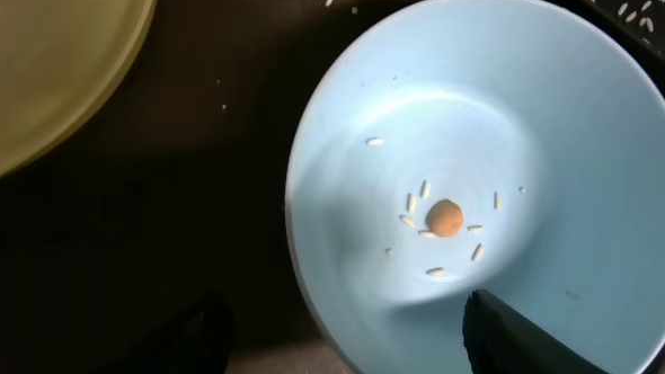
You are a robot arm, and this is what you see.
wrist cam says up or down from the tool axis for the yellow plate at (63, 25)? up
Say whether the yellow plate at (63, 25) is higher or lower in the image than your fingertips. higher
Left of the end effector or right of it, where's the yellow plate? left
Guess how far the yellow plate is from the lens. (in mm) 127
